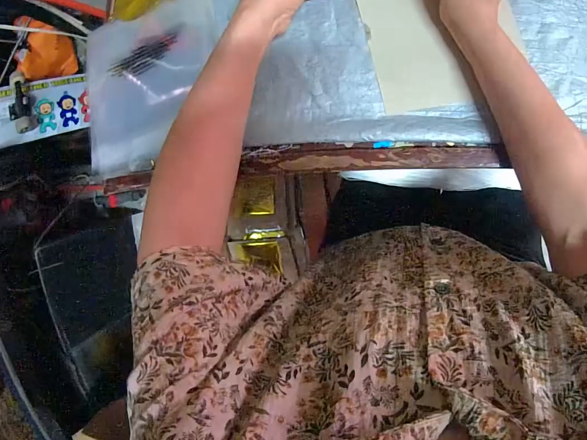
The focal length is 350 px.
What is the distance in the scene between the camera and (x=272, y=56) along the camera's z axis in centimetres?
36.8

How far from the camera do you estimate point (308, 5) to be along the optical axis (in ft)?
1.13

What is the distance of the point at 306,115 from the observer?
0.36 metres

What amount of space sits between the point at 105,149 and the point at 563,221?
21.36 inches

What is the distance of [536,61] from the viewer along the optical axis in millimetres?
273

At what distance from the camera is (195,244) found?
29.7 cm

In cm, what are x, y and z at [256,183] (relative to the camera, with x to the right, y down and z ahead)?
(-10.6, -10.4, 98.0)

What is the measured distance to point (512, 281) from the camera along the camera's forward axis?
0.23 metres

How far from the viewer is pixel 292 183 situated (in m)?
0.92

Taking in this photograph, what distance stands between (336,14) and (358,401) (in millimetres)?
368

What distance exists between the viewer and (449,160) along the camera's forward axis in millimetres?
312

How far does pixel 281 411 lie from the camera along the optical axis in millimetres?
194

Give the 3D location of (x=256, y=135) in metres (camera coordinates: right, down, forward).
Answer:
(-0.044, -0.095, 0.386)

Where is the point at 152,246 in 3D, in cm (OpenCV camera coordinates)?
(-12.2, 2.1, 28.1)

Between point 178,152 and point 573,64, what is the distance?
1.349 feet
